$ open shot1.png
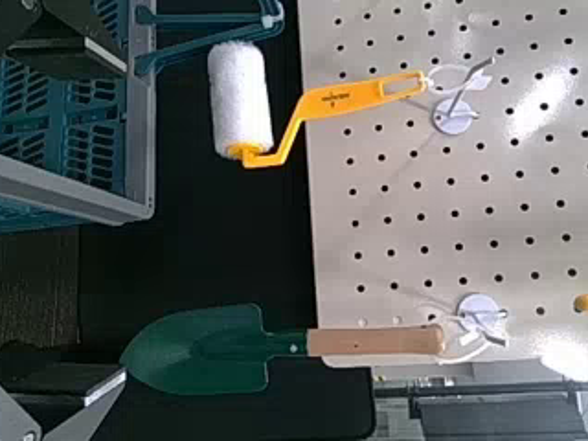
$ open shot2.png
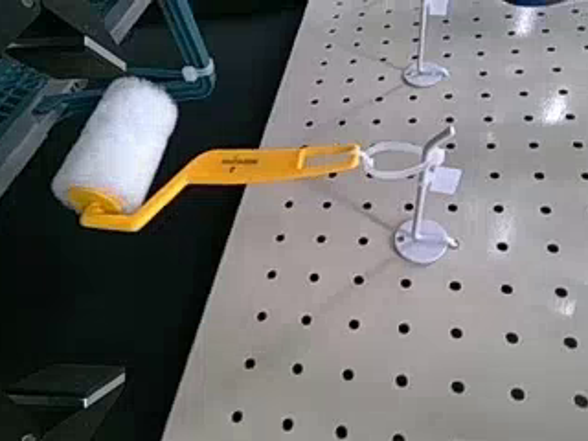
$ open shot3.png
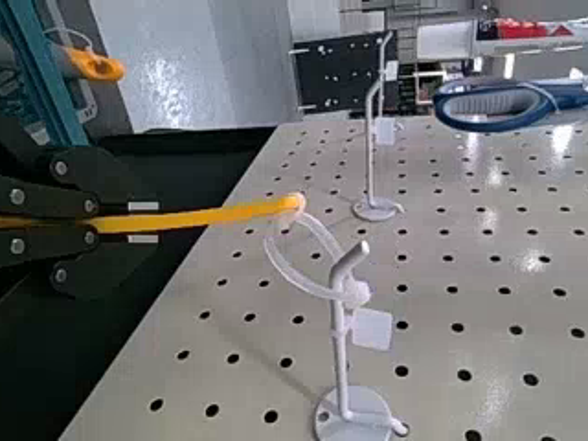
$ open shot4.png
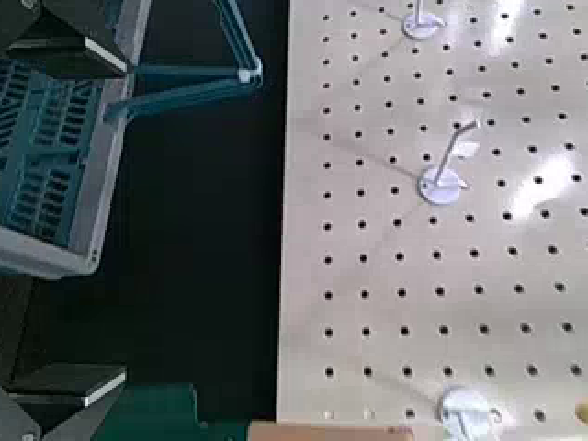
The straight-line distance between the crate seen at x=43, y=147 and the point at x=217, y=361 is 9 inches.
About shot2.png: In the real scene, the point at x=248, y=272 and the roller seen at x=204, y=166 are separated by 3 inches, point to point.
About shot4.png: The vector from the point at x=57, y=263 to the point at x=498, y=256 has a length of 12 inches.
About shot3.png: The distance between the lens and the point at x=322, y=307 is 9 inches.
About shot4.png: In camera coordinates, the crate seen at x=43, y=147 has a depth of 12 inches.
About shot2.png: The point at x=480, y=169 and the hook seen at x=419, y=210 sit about 3 inches from each other.
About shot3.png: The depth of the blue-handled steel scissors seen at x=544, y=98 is 9 inches.
